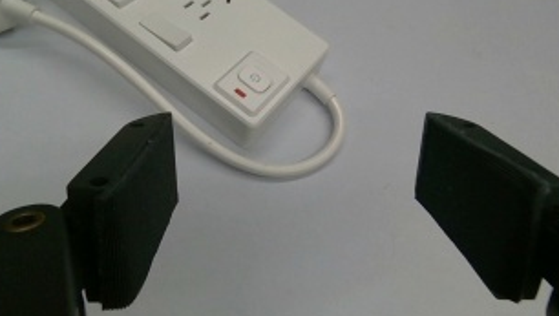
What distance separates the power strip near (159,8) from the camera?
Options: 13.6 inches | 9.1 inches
9.1 inches
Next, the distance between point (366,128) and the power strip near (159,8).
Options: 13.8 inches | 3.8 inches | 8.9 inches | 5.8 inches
5.8 inches
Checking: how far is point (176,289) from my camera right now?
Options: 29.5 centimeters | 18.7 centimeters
18.7 centimeters
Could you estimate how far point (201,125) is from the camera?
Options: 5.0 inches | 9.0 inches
9.0 inches
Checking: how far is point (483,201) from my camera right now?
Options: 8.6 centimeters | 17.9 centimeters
8.6 centimeters
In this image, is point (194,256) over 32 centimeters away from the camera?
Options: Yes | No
No
